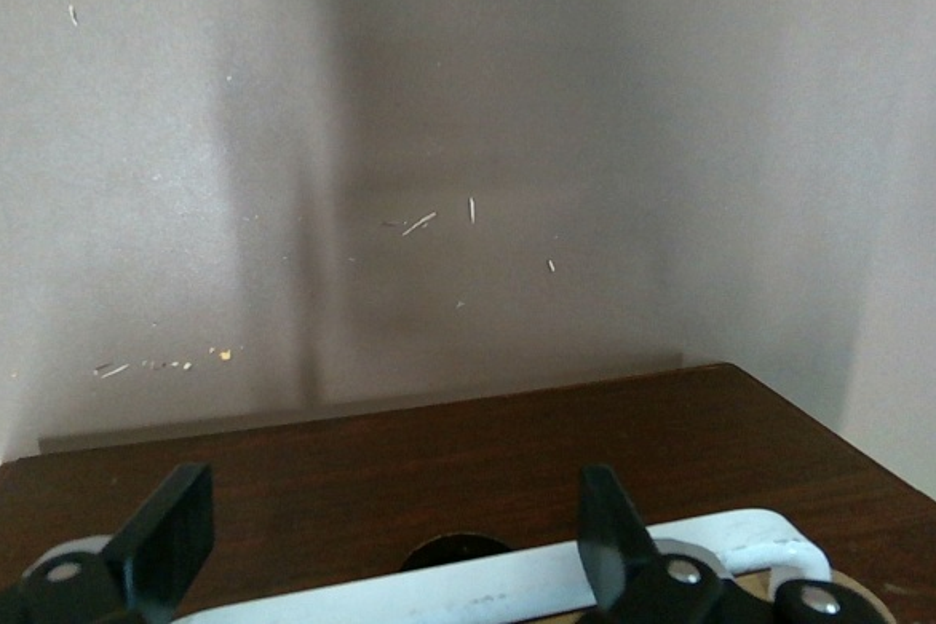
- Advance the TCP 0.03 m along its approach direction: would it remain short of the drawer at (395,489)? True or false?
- true
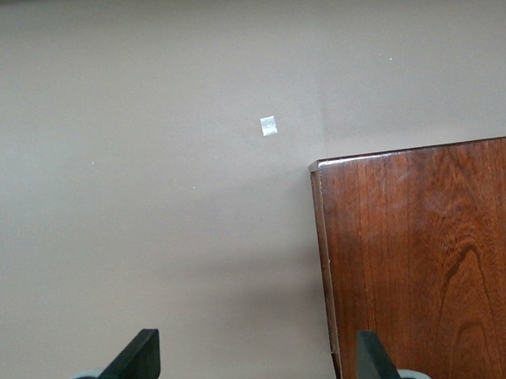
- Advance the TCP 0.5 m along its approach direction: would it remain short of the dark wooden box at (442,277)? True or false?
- false
